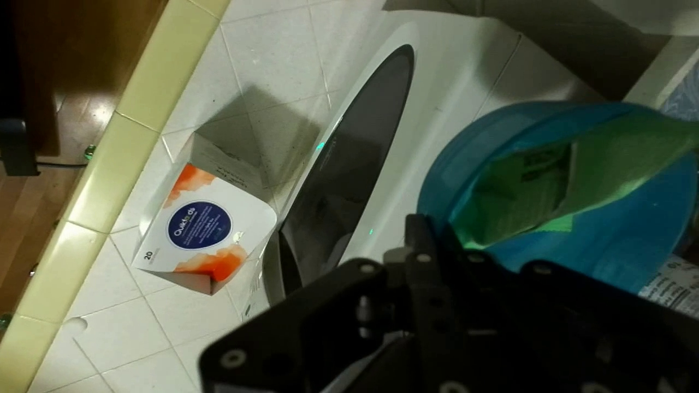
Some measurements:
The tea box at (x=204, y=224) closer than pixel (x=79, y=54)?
yes

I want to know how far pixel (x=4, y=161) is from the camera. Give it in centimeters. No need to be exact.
about 112 cm

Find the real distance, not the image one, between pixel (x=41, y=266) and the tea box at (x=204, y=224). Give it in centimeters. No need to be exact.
about 26 cm

